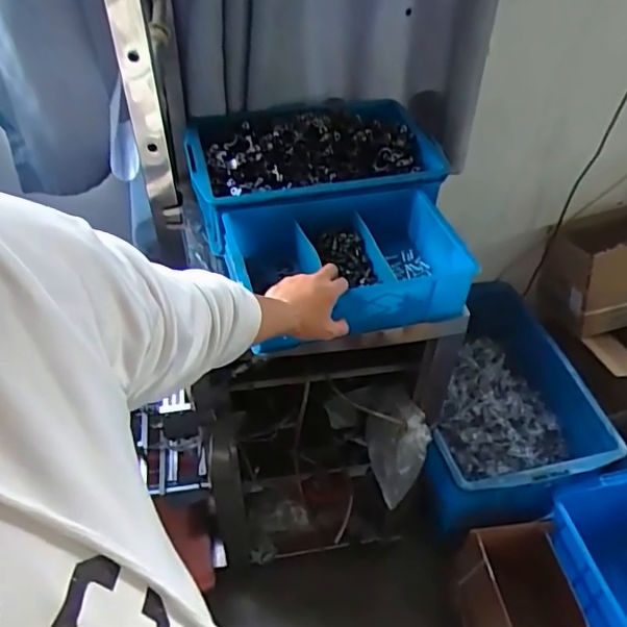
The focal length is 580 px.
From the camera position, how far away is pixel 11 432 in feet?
0.670

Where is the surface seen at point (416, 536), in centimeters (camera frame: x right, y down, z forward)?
(27.4, 59.6, 154.5)

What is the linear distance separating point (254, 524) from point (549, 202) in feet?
4.174

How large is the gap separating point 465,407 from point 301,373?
0.779 metres

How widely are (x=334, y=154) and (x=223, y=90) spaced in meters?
0.271

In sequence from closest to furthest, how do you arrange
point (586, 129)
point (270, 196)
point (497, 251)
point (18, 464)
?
point (18, 464)
point (270, 196)
point (586, 129)
point (497, 251)

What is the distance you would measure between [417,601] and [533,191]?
3.996ft

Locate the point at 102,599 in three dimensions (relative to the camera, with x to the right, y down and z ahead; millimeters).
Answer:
(-80, 108, 219)

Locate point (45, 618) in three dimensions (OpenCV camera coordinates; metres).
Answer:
(-0.092, 0.105, 0.199)

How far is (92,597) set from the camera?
216 millimetres

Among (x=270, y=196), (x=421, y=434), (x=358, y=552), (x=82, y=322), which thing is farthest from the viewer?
(x=358, y=552)

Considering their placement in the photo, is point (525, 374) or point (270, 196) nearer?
point (270, 196)

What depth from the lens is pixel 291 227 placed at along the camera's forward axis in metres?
0.900

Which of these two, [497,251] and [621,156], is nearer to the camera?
[621,156]

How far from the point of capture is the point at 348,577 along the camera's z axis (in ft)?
4.849

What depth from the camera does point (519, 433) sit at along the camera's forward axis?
159.8 centimetres

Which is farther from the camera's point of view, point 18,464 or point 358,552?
point 358,552

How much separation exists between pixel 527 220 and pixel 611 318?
403 millimetres

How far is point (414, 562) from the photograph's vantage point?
152.0cm

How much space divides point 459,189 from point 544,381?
0.647 m

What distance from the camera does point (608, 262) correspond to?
5.782ft

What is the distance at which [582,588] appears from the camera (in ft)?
4.376

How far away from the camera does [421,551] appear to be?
1.533 meters
